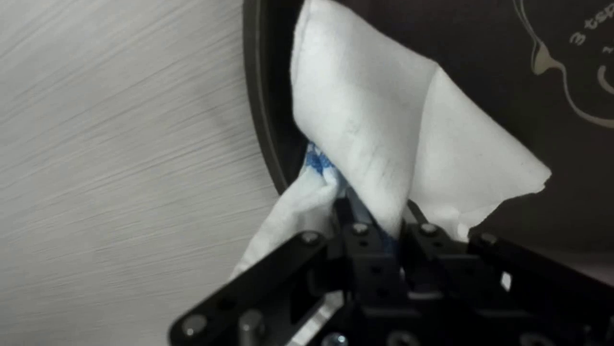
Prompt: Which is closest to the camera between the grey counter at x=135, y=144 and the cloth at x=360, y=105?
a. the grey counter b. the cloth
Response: b

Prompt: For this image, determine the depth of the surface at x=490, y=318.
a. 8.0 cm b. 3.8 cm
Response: a

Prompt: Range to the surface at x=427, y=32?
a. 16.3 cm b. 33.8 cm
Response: a

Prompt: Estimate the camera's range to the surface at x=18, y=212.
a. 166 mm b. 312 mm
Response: b

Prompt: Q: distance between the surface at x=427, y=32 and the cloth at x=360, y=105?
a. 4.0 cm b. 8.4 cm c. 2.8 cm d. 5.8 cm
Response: d

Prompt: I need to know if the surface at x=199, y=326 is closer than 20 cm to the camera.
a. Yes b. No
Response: a

